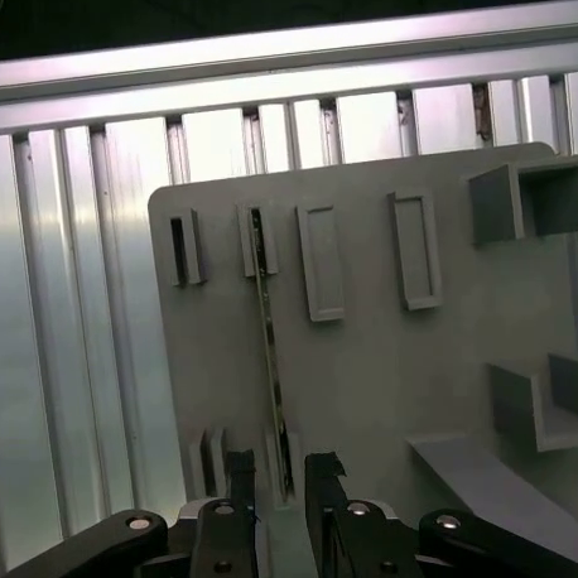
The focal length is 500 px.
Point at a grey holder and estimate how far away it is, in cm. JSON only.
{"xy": [558, 406], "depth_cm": 24.3}
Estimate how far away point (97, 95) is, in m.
0.256
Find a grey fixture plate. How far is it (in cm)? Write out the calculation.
Location: (384, 356)
Edge pixels: (172, 376), (577, 330)
Size in the image = sqrt((577 - 172)^2 + (376 - 330)^2) = 408 px
True size: about 20.7 cm
Depth = focal length * true size / size in the image = 500 * 20.7 / 408 = 25.4 cm
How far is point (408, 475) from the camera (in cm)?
25.4
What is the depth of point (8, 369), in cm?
26.0
